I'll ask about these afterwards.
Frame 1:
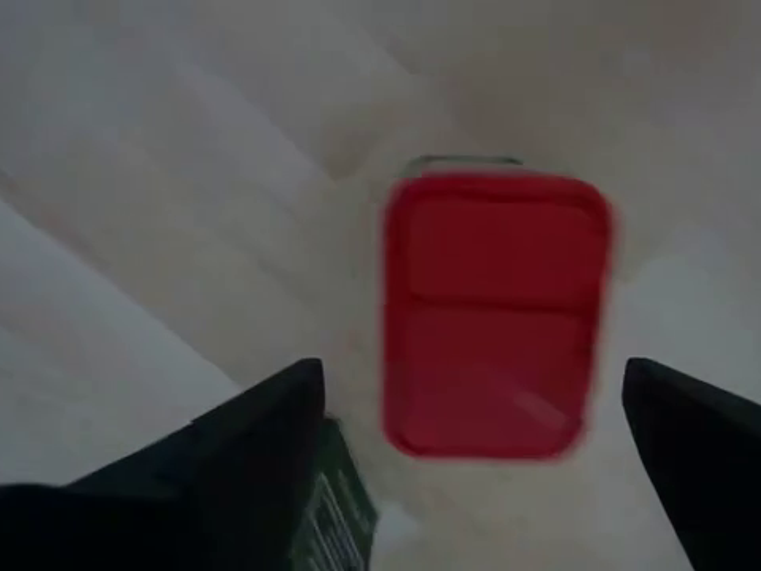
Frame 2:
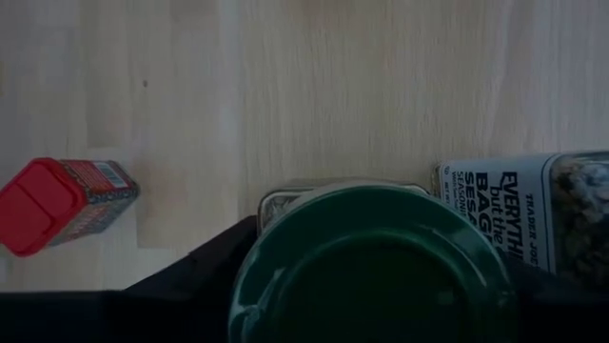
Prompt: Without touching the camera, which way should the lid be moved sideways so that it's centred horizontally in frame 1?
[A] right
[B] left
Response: [B]

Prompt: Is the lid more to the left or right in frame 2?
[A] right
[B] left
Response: [B]

